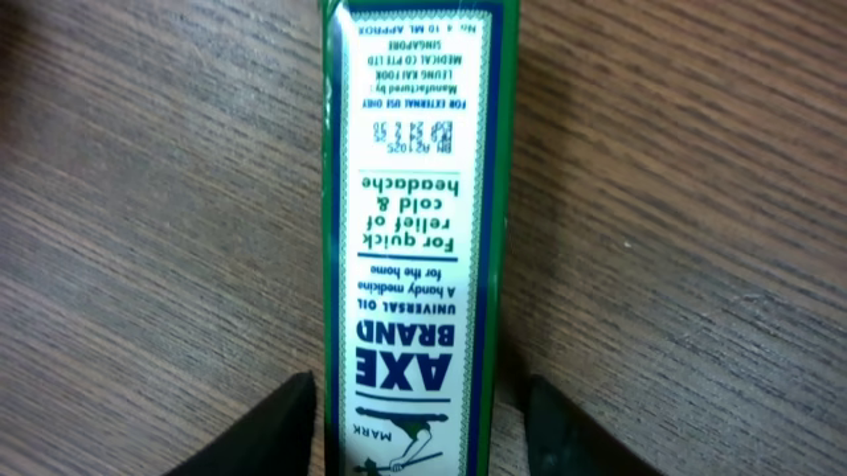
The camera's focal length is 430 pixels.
Q: how far left right up down to get on the narrow green box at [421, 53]
A: 0.1 centimetres to the right and 6.9 centimetres up.
